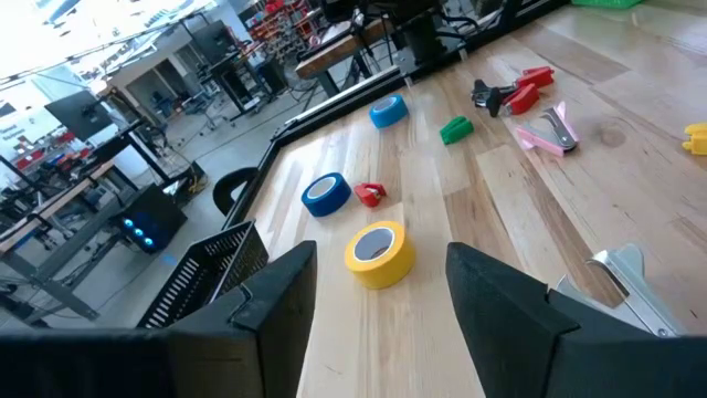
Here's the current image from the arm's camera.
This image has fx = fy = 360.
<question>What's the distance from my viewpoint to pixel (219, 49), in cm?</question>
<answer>The camera is 455.4 centimeters from pixel (219, 49).</answer>
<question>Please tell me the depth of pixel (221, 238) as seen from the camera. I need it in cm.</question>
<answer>Pixel (221, 238) sits about 44.5 centimeters away.</answer>
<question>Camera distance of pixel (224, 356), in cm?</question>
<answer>I'd say 4.4 centimeters.</answer>
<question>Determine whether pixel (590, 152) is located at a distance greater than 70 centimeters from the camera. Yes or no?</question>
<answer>no</answer>
